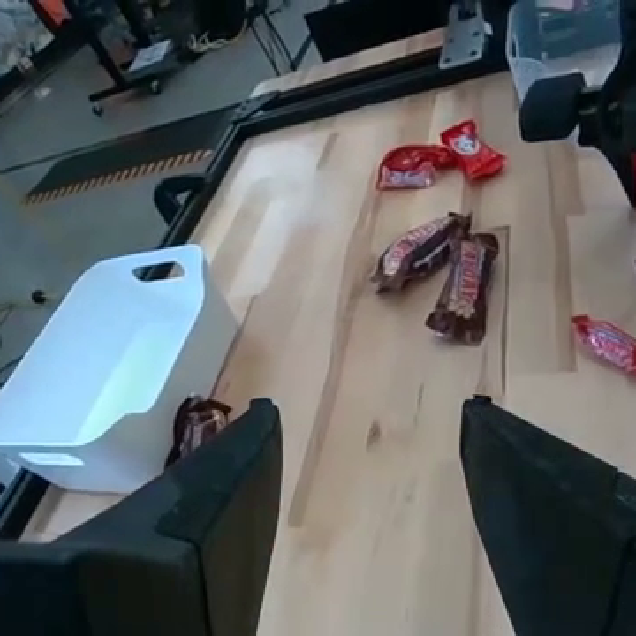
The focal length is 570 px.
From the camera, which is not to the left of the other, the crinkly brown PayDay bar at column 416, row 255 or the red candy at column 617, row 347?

the red candy

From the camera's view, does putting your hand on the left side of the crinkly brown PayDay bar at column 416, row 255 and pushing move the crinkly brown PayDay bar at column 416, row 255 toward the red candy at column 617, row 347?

yes

